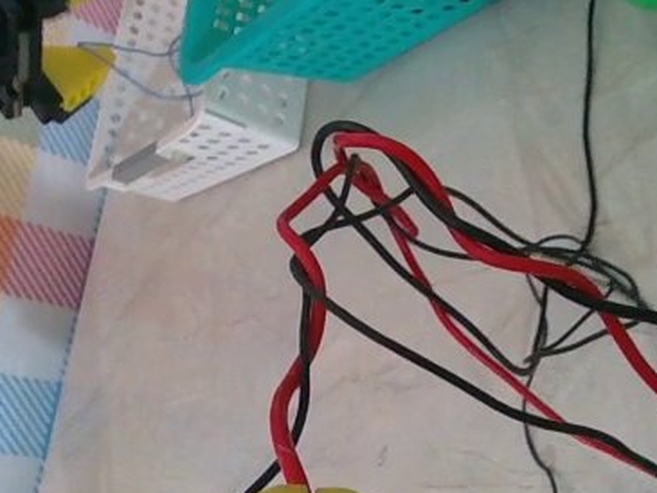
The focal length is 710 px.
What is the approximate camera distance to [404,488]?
1.130 ft

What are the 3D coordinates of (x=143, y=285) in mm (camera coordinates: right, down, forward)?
(-174, 36, 658)

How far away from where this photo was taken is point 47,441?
0.802 metres

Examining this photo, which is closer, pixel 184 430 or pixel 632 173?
pixel 632 173

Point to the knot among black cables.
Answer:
(492, 403)

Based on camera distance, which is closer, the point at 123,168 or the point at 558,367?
the point at 558,367

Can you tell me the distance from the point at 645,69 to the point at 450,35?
127mm

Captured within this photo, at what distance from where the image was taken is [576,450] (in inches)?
11.01

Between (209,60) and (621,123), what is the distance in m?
0.217

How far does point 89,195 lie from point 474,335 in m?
0.645

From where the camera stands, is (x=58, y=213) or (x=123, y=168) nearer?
(x=123, y=168)

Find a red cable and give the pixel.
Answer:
(279,412)

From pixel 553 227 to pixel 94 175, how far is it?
414 millimetres

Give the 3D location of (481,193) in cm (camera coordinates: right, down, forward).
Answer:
(7.6, -2.6, 35.5)

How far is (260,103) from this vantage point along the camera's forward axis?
47.3cm

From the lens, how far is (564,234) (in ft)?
1.018

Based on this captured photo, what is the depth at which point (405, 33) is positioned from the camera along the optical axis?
1.304 feet

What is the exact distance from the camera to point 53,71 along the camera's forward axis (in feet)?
1.661

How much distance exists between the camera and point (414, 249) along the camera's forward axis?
383 mm
